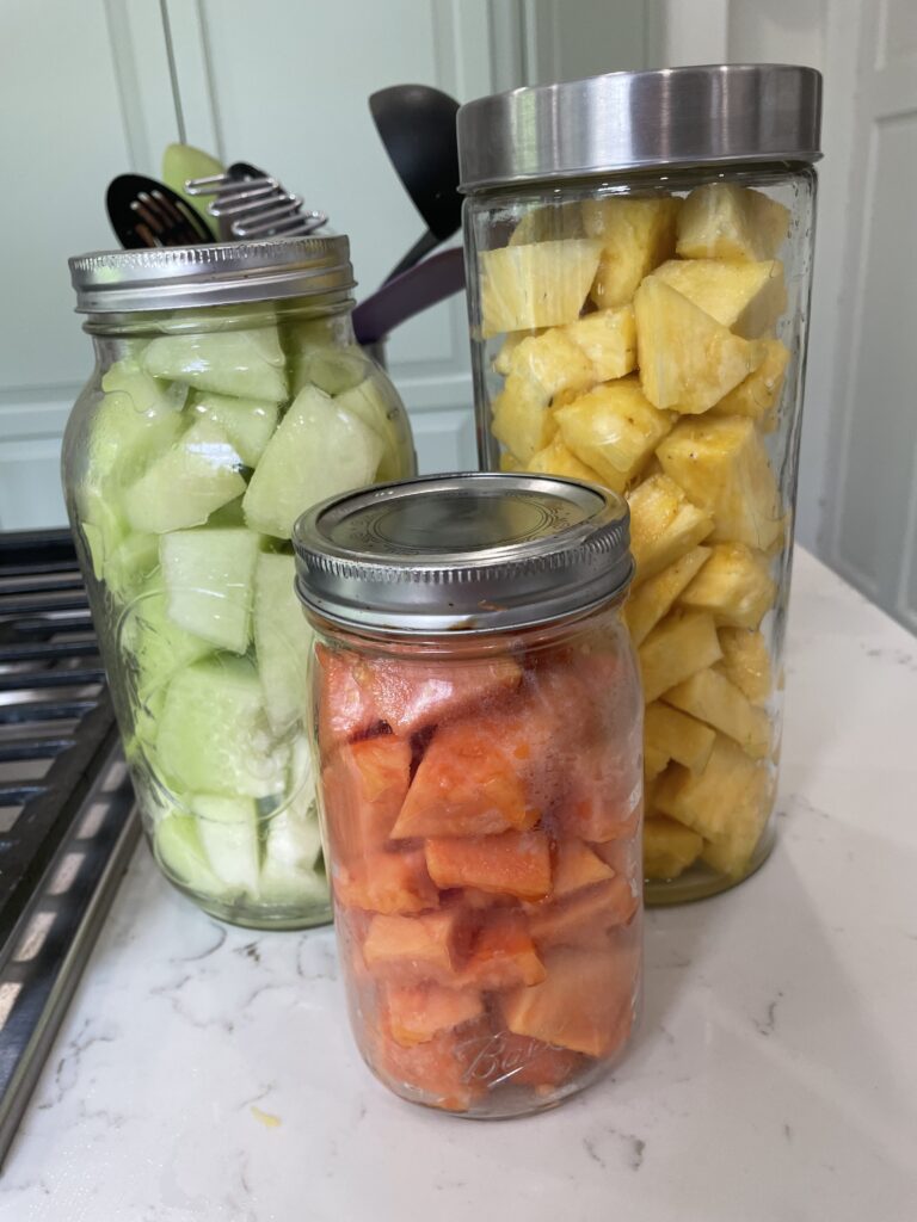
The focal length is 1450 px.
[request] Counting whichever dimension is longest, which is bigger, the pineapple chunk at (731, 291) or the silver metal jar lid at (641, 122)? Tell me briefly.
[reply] The silver metal jar lid, in real size.
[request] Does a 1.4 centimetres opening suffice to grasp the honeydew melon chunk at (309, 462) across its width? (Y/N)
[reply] N
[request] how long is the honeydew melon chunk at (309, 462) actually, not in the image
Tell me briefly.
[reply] Approximately 4.9 centimetres.
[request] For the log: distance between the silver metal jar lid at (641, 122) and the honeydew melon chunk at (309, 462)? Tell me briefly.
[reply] About 14.4 centimetres apart.
